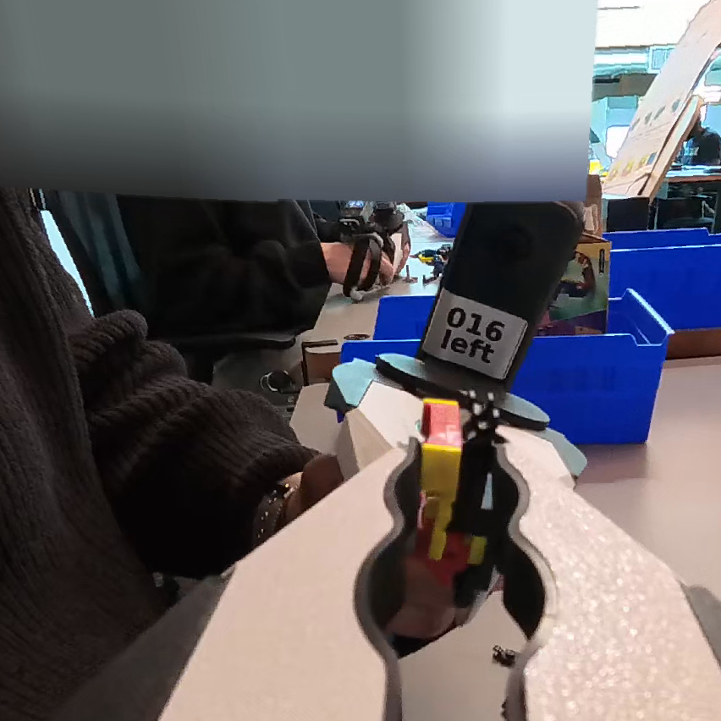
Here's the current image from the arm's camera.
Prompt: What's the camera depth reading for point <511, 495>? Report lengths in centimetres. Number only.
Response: 11.4

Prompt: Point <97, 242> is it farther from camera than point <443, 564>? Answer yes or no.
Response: Yes.

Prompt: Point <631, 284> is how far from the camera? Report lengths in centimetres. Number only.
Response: 84.4

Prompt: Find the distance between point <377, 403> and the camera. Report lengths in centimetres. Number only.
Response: 21.8

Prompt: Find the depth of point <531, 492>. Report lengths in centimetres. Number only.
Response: 10.9

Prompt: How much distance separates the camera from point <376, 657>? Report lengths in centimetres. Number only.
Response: 7.6

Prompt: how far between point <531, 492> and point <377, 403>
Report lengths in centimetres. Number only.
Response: 11.2

